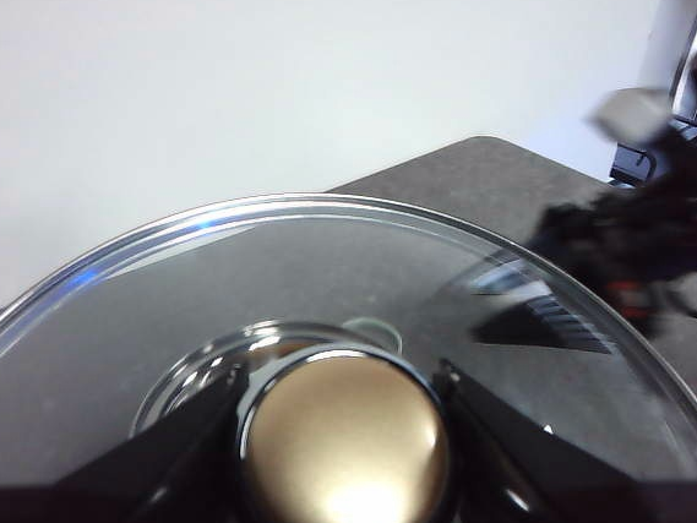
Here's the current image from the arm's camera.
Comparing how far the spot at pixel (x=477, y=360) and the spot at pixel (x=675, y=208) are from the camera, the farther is the spot at pixel (x=675, y=208).
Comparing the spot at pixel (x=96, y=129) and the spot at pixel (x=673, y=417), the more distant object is the spot at pixel (x=96, y=129).
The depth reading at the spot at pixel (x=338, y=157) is 993 millimeters.
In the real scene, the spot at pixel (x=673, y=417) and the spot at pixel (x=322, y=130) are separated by 828 millimeters, point to point.
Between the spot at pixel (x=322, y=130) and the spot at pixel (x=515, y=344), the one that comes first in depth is the spot at pixel (x=515, y=344).
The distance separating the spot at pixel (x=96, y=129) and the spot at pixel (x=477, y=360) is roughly 664 millimeters.
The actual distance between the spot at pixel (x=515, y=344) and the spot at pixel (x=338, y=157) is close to 824 millimeters.
